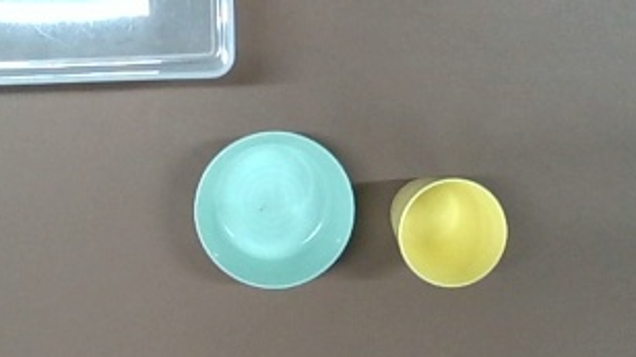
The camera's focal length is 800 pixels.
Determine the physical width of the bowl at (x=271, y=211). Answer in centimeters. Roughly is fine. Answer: About 13 centimeters, judging by the image.
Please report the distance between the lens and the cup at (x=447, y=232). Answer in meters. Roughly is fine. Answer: The depth is 0.62 meters.
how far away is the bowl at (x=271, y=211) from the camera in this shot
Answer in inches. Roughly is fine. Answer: Estimated at 25 inches.
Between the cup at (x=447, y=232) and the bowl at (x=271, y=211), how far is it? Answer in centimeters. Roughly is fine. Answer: approx 14 centimeters
